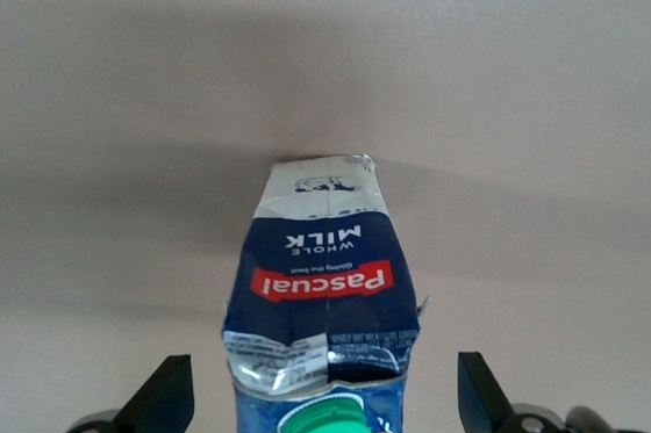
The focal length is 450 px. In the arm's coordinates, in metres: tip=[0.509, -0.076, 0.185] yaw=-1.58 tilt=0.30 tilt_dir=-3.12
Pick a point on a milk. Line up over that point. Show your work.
Milk: pixel (320, 312)
Spot straight below the gripper: (325, 360)
Error right in the image ~ 0.000 m
Error up in the image ~ 0.020 m
Image right, in the arm's axes = (cos(yaw), sin(yaw)) = (cos(-1.58), sin(-1.58)) = (-0.009, -1.000)
Image up, in the arm's axes = (-sin(yaw), cos(yaw)) = (1.000, -0.009)
Move = error right * image right + error up * image up = 0.000 * (-0.009, -1.000) + 0.020 * (1.000, -0.009) = (0.020, 0.000) m
Goal = tip + move = (0.509, -0.076) + (0.020, 0.000) = (0.529, -0.076) m
Distance to move = sqrt(0.020**2 + 0.000**2) = 0.02000 m
Lined up before moving (within 0.02 m)? 0.02000 >= 0.02, so no
